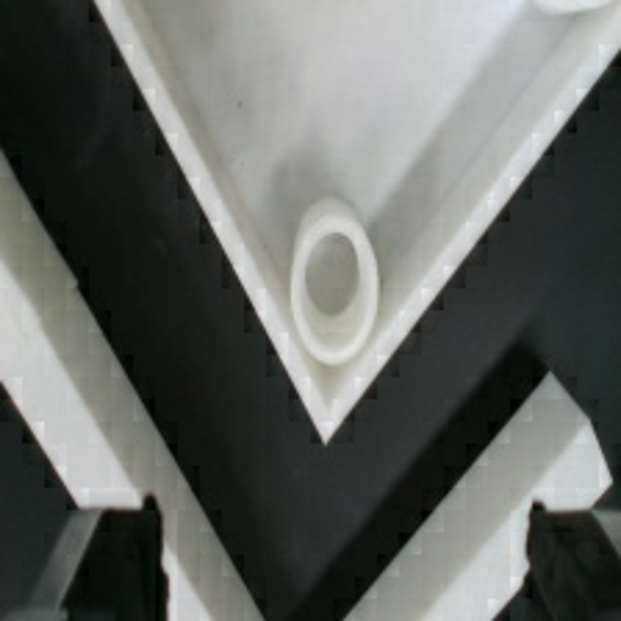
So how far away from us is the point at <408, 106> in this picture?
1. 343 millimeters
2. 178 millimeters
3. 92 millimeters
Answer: 2. 178 millimeters
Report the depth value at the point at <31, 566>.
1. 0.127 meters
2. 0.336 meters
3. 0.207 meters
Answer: 3. 0.207 meters
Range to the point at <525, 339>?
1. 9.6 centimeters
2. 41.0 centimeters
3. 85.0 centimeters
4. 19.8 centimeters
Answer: 4. 19.8 centimeters
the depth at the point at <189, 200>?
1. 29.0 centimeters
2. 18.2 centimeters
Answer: 2. 18.2 centimeters
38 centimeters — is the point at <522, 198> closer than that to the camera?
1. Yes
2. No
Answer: 1. Yes
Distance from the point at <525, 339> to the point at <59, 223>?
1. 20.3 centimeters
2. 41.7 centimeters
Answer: 1. 20.3 centimeters
